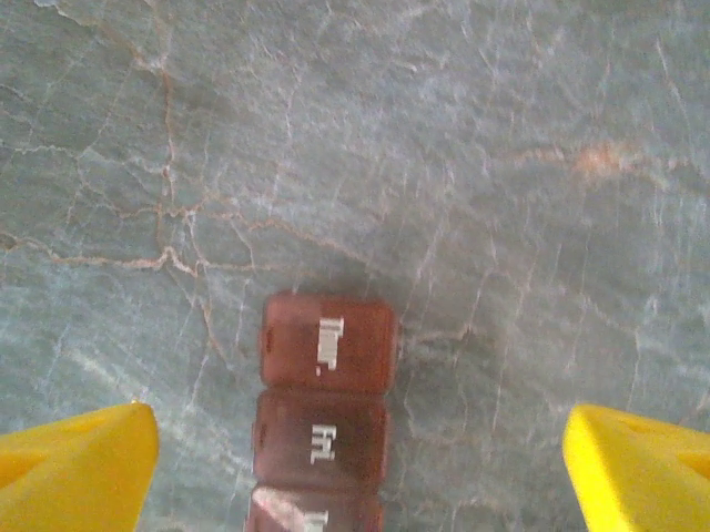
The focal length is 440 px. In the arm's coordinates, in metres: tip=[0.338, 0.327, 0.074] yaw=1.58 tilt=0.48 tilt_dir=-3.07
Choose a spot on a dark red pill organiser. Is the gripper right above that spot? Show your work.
Dark red pill organiser: at (326, 346)
Where the gripper would land: (364, 385)
Gap right in the picture ≈ -0.011 m
Gap up in the picture ≈ 0.012 m
Picture right, in the arm's axes = (cos(yaw), sin(yaw)) = (cos(1.58), sin(1.58)) = (-0.009, 1.000)
Picture up, in the arm's axes = (-sin(yaw), cos(yaw)) = (-1.000, -0.009)
Move = gap right × picture right + gap up × picture up = -0.011 × (-0.009, 1.000) + 0.012 × (-1.000, -0.009) = (-0.012, -0.011) m
Goal = tip + move = (0.338, 0.327) + (-0.012, -0.011) = (0.326, 0.316) m
Length of the move = √((-0.012)² + (-0.011)²) = 0.016 m
Lined up (within 0.02 m)? 0.016 < 0.02, so yes
